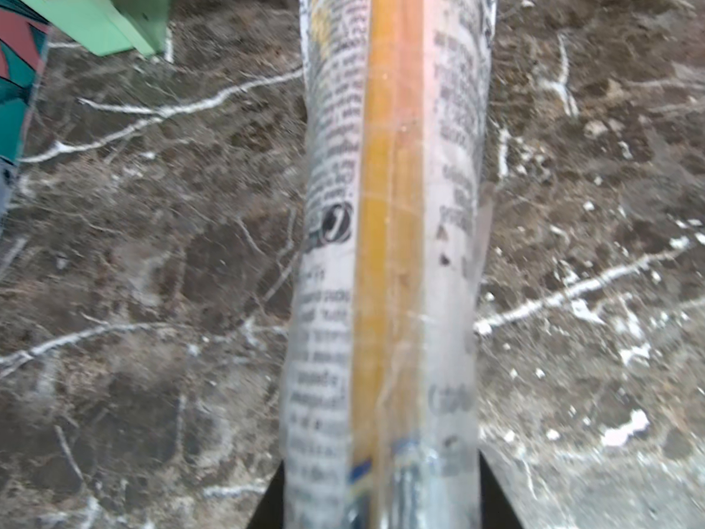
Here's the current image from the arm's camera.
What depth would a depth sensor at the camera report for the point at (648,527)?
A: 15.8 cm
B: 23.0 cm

B

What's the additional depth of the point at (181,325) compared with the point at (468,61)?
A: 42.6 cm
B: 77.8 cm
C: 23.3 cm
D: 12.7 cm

C

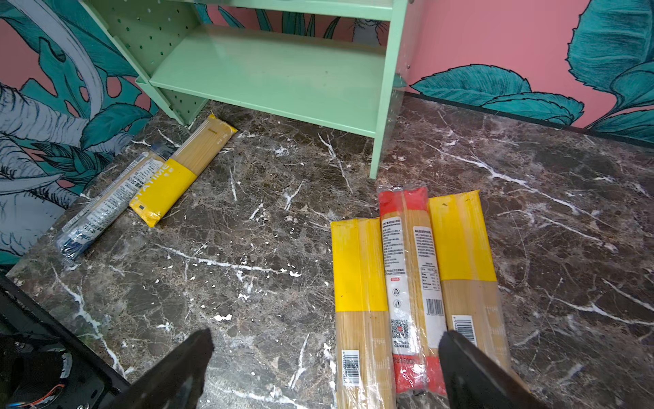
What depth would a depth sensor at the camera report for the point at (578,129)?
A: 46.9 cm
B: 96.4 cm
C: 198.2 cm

A

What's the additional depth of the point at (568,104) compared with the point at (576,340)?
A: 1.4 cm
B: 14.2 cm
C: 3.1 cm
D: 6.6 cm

B

